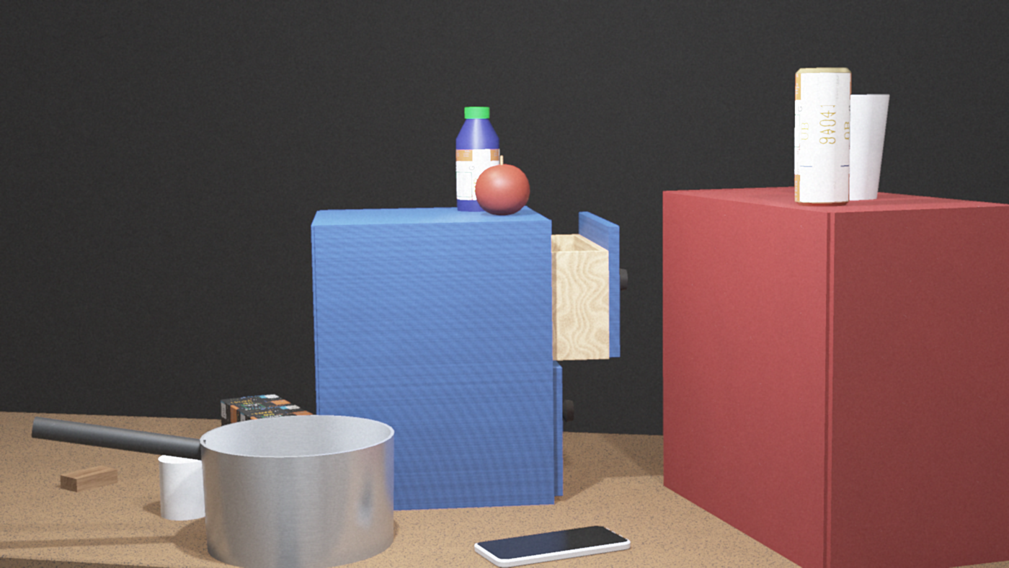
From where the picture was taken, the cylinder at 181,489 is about 1.66 m away.
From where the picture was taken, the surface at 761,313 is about 1.52 m away.
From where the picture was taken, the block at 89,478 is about 1.81 m away.
